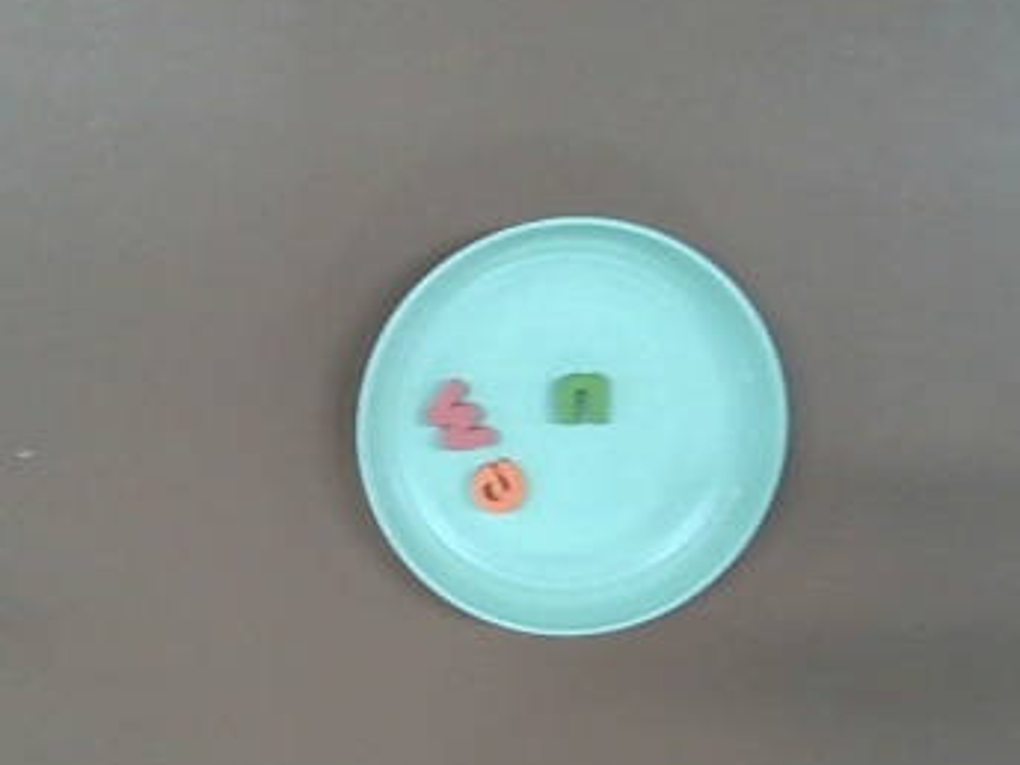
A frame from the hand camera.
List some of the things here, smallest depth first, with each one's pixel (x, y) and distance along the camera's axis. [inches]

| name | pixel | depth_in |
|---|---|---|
| green letter | [576, 395] | 21.5 |
| turquoise plate | [564, 425] | 21.7 |
| orange letter | [502, 487] | 22.0 |

